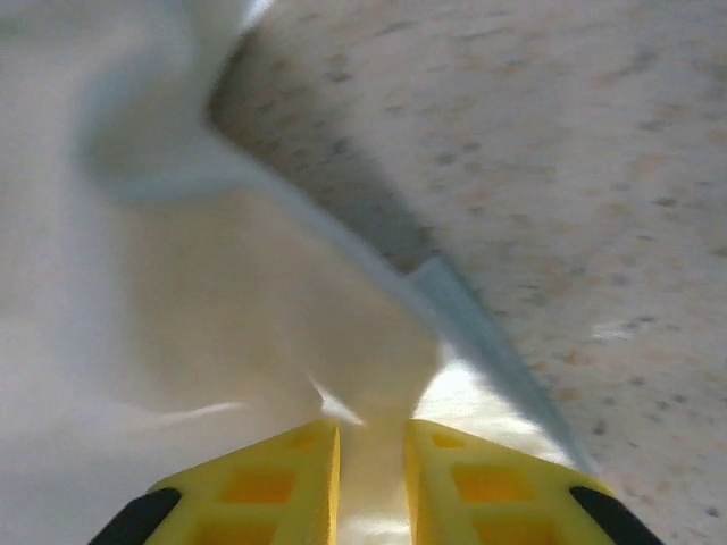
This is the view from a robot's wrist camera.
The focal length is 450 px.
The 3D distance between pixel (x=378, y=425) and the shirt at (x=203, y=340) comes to 4 cm.
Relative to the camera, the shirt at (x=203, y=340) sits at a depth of 10 cm.
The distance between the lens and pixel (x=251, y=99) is 9 cm.
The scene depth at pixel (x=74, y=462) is 13 cm.
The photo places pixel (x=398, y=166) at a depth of 9 cm.
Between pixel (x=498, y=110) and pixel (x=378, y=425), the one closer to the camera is pixel (x=498, y=110).
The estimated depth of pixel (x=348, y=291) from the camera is 9 cm.
